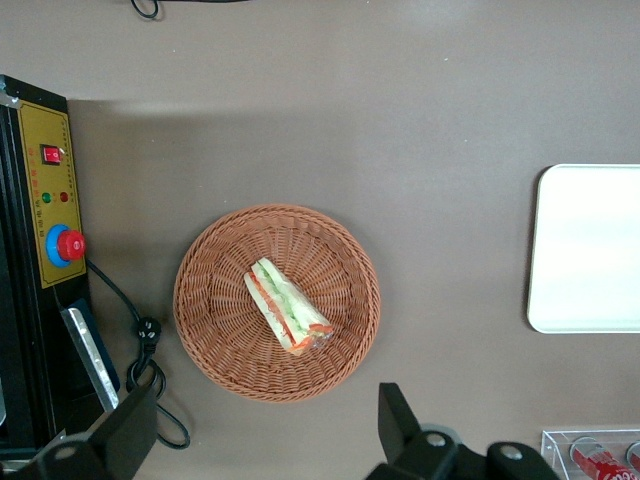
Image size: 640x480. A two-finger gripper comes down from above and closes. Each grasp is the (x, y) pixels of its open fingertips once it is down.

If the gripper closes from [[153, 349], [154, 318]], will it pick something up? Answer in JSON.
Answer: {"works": false, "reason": "too_narrow"}

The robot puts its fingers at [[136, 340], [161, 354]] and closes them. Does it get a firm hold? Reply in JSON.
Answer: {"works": true}

